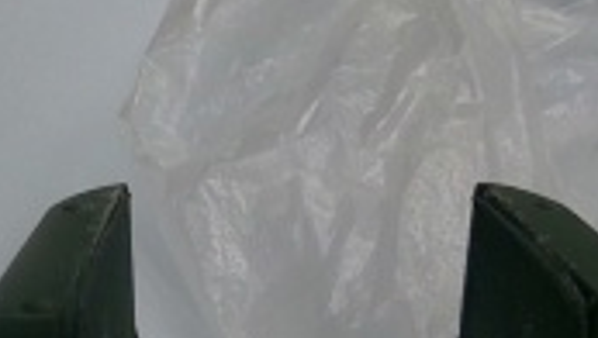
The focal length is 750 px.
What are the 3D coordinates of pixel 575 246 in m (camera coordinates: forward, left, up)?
(0.085, -0.031, -0.009)

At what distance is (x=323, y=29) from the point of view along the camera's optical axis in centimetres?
15.8

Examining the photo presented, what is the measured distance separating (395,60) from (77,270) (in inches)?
3.37

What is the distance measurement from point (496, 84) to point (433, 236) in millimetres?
57

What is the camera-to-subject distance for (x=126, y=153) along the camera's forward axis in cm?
21.0

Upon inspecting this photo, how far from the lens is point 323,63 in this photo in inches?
6.03

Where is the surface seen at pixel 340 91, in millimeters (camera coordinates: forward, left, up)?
(146, -8, 15)

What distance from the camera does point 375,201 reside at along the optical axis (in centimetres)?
13.6

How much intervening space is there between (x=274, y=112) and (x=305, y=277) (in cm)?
3.3

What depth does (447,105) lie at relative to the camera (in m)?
0.137

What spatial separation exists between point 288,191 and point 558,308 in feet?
0.208

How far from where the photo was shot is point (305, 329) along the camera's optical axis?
15.5 centimetres

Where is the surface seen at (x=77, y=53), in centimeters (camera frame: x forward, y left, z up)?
(23.8, 7.1, 3.7)

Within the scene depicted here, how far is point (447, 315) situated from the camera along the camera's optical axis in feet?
0.533

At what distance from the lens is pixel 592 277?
7.8cm

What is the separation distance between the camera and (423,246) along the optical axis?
0.168 metres
